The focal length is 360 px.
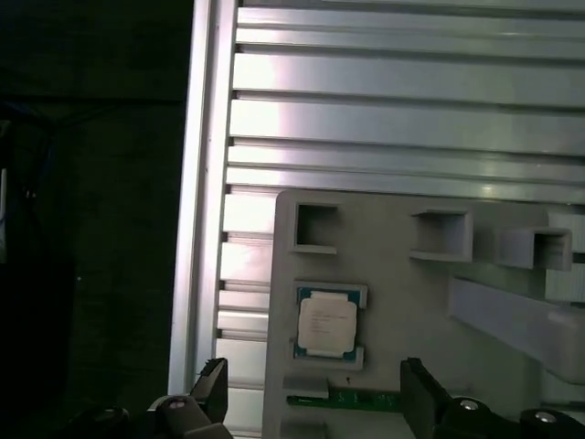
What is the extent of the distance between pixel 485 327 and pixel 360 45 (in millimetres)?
235

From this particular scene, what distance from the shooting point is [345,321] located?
27.2 cm

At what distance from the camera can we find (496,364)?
283 mm

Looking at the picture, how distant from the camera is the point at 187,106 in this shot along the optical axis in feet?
0.987

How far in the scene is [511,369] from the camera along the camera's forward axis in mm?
283

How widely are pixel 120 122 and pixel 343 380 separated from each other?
3.657ft

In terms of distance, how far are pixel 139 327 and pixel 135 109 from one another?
2.237 ft

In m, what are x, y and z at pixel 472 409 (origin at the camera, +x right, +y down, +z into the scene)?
(0.058, 0.059, 0.115)

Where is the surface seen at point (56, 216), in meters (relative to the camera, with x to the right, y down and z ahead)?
(-0.747, -0.026, 1.140)

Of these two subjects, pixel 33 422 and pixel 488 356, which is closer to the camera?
pixel 488 356

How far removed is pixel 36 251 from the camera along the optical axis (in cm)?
112.3

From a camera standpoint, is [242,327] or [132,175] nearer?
[242,327]

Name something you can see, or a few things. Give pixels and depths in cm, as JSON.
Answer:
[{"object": "thin green board", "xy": [352, 401], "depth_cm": 26.8}, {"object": "cpu", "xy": [326, 326], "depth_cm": 27.2}]

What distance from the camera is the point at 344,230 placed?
290 millimetres

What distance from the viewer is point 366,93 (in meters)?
0.297

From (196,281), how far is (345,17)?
0.251 metres

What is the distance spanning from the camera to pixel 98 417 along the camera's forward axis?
103mm
